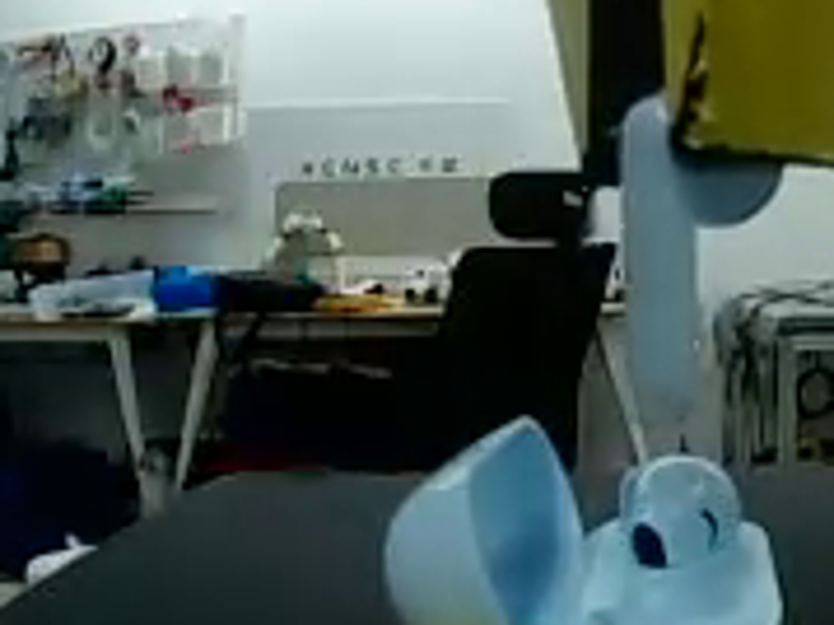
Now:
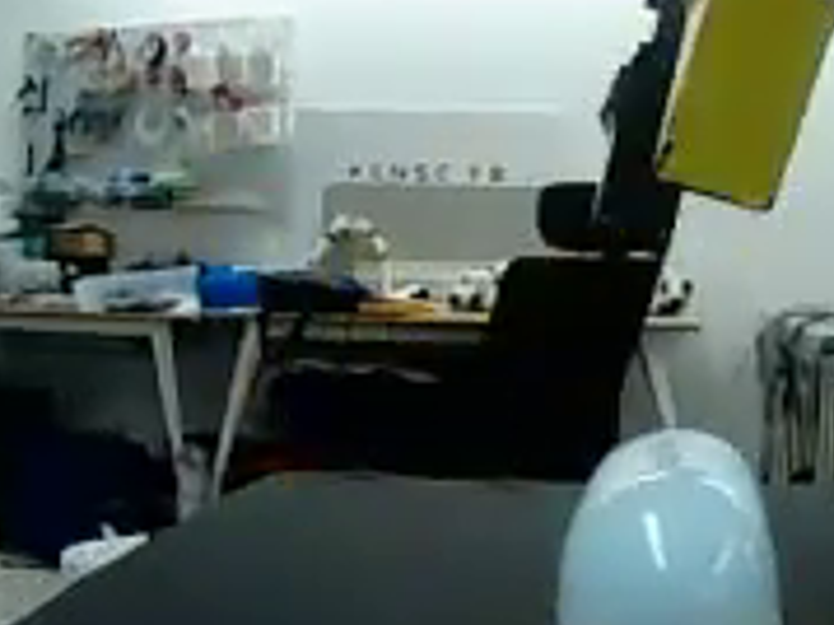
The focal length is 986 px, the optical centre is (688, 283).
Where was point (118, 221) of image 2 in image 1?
[73, 228]
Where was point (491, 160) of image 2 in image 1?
[442, 152]
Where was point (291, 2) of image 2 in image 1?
[239, 1]
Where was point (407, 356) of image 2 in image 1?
[363, 352]
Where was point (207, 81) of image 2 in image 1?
[156, 83]
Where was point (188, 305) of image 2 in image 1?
[144, 309]
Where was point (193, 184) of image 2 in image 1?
[145, 187]
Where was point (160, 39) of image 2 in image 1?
[109, 42]
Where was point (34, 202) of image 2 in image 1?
out of view
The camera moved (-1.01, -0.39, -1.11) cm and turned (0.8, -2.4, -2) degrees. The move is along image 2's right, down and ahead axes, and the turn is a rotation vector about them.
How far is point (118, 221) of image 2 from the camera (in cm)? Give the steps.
Match in image 1: (73, 228)
Lens distortion: too large to triangulate
Estimated depth ≈ 301.8 cm
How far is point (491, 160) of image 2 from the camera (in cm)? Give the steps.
Match in image 1: (442, 152)
Lens distortion: small
Without the rotation = (442, 152) rotated by (-0.8, 2.4, 2) degrees = (490, 159)
Shift in x = 490 - 491 = -1 px, too small to triangulate
Estimated depth ≈ 307.1 cm
